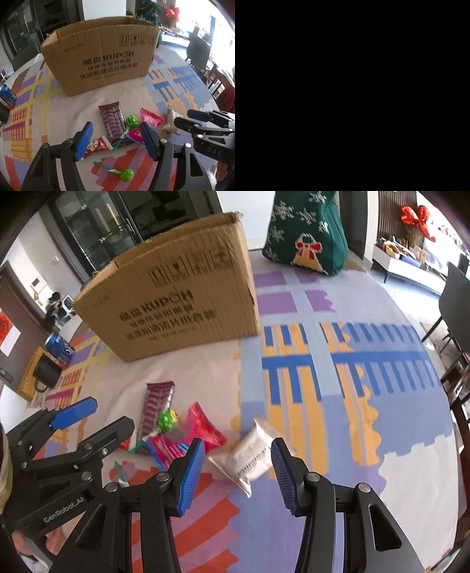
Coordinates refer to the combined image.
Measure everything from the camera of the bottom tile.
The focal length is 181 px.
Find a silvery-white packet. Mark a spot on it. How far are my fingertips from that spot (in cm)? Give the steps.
Where the fingertips would meet: at (238, 443), depth ≈ 12.9 cm
Silvery-white packet: at (250, 455), depth ≈ 14.4 cm
Ahead = object depth - fingertip depth = 14.4 - 12.9 = 1.5 cm
Right of the fingertips ≈ 0.9 cm
Down from the fingertips ≈ 1.5 cm
Total distance = √(ahead² + right² + down²) = √(1.5² + 0.9² + 1.5²) = 2.3 cm
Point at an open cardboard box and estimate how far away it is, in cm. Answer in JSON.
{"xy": [173, 305], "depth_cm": 17.6}
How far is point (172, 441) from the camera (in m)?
0.159
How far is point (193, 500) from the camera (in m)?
0.157
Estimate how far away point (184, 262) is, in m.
0.129
